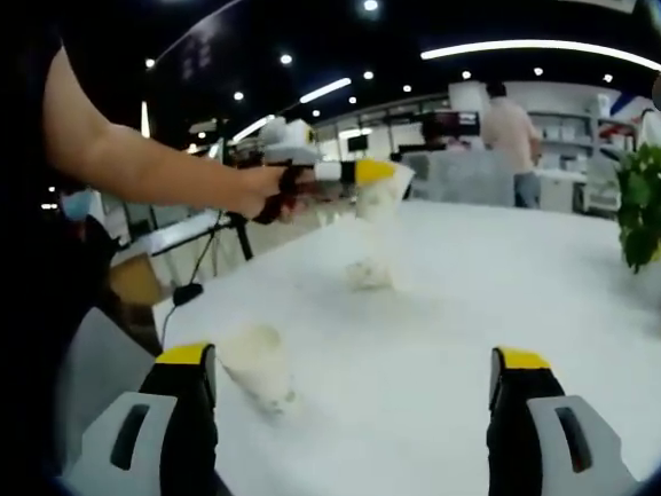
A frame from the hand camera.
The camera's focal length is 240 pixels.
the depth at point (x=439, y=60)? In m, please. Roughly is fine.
3.1 metres
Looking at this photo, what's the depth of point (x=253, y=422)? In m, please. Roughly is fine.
0.2 metres
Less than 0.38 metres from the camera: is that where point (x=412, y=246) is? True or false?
false
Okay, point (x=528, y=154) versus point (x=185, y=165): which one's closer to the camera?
point (x=185, y=165)
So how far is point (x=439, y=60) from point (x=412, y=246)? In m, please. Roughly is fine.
4.5 metres
